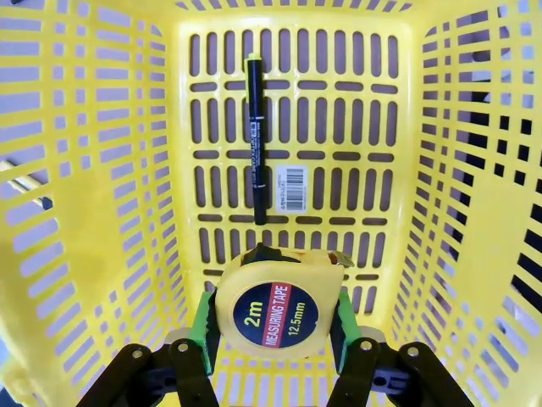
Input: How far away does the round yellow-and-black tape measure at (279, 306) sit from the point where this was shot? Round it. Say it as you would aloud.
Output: Twelve centimetres
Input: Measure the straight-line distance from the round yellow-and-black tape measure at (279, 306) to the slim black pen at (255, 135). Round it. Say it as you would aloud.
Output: Thirteen centimetres
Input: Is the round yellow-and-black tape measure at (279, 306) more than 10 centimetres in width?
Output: No
